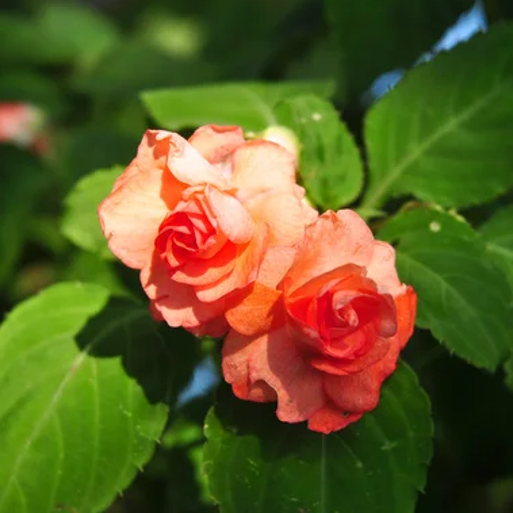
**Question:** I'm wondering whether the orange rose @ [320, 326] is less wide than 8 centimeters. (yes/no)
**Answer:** Yes

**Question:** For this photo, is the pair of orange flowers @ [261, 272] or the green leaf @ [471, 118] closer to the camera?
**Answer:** The pair of orange flowers

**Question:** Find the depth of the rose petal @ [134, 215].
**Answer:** 26.4 centimeters

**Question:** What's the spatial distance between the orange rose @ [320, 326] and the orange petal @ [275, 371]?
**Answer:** 1.3 centimeters

